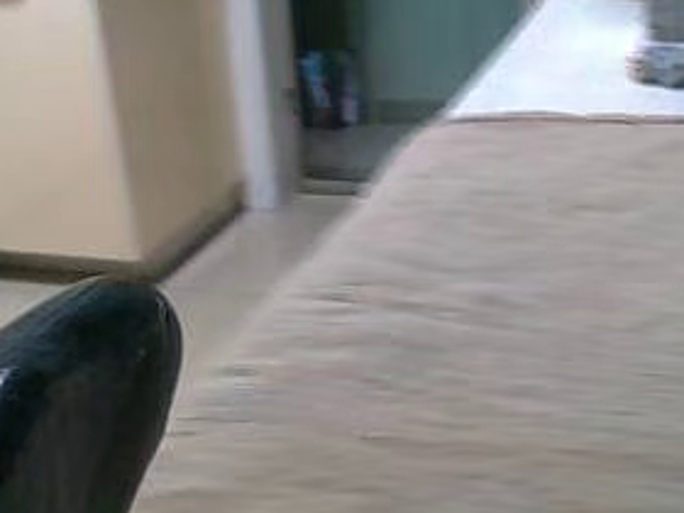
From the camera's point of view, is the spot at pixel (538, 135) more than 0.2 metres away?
Yes
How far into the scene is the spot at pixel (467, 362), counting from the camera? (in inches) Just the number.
9.6
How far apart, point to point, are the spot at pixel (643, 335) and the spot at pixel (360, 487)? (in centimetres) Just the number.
9.3
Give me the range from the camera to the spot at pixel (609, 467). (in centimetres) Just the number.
20.0
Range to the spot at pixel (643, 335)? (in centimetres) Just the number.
25.0
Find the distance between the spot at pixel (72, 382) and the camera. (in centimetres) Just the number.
7.7
